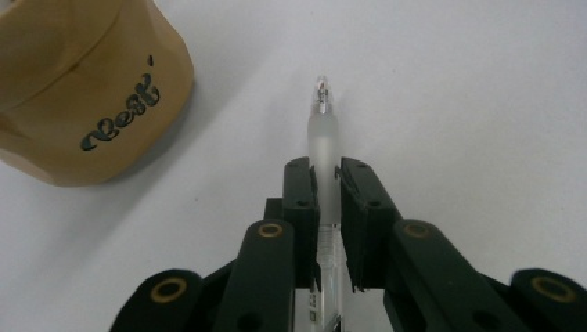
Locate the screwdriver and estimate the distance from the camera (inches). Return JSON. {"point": null, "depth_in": null}
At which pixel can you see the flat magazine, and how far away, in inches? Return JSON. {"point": null, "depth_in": null}
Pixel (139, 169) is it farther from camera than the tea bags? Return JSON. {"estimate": null}
